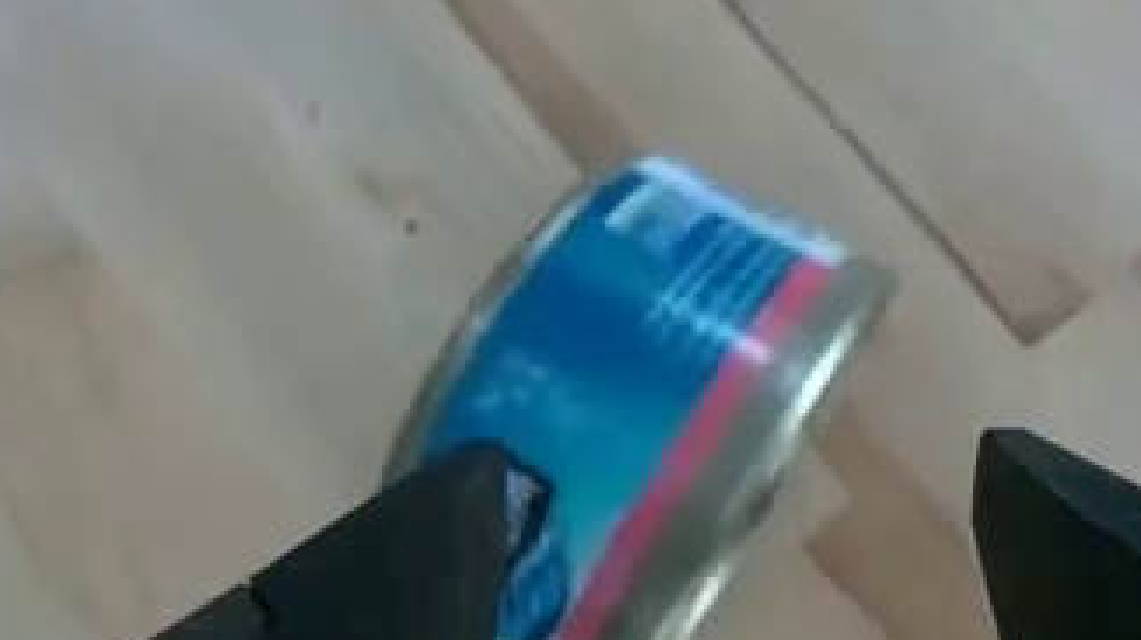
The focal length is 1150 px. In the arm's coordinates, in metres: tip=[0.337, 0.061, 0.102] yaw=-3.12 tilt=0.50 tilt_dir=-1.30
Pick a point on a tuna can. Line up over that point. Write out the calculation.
Tuna can: at (666, 326)
Going straight down, the gripper lands at: (775, 487)
Offset right in the picture ~ -0.014 m
Offset up in the picture ~ 0.020 m
Picture right, in the arm's axes = (cos(yaw), sin(yaw)) = (cos(-3.12), sin(-3.12)) = (-1.000, -0.022)
Picture up, in the arm's axes = (-sin(yaw), cos(yaw)) = (0.022, -1.000)
Move = offset right * picture right + offset up * picture up = -0.014 * (-1.000, -0.022) + 0.020 * (0.022, -1.000) = (0.014, -0.020) m
Goal = tip + move = (0.337, 0.061) + (0.014, -0.020) = (0.351, 0.041) m
Distance to move = sqrt(0.014**2 + (-0.020)**2) = 0.024 m
Lined up to begin with (within 0.02 m)? 0.024 >= 0.02, so no
